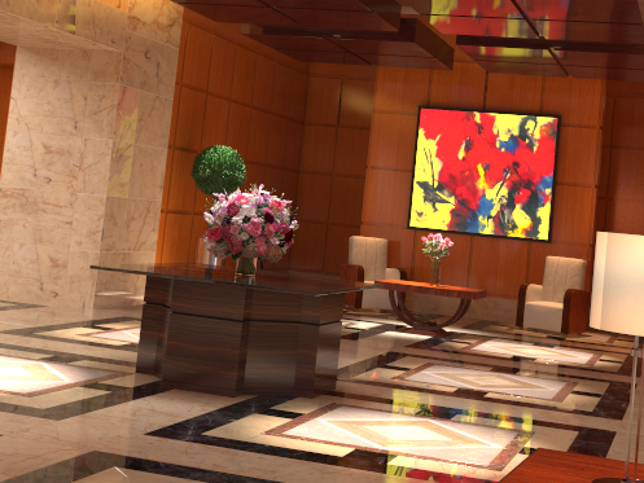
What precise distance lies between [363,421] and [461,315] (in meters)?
6.23

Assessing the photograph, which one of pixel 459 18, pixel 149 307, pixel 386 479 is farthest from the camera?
pixel 459 18

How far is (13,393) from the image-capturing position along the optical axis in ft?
23.2

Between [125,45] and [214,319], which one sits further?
[125,45]

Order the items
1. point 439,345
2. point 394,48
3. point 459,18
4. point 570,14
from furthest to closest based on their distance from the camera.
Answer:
point 394,48, point 439,345, point 459,18, point 570,14

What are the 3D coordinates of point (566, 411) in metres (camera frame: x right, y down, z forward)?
(1.76, 1.21, 8.36)

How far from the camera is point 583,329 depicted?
48.3 ft

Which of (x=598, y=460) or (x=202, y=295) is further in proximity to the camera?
(x=202, y=295)

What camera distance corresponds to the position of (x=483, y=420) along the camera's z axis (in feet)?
25.1

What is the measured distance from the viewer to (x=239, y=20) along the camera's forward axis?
12.7 m

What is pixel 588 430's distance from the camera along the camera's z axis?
762cm

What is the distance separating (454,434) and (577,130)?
9.15m

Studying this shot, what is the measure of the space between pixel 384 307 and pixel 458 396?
22.2 ft

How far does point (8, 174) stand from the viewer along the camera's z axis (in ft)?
41.5

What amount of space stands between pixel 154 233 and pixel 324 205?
5687 mm

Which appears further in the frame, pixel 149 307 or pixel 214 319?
pixel 149 307

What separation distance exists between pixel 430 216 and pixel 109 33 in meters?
5.78

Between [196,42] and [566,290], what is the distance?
223 inches

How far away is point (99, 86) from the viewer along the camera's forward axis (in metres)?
12.3

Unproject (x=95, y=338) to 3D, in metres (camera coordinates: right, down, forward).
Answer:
(-1.91, 0.81, 9.93)

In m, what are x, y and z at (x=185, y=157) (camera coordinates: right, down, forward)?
(-1.74, -1.08, 14.77)

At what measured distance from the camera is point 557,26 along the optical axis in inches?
434

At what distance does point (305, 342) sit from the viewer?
788cm
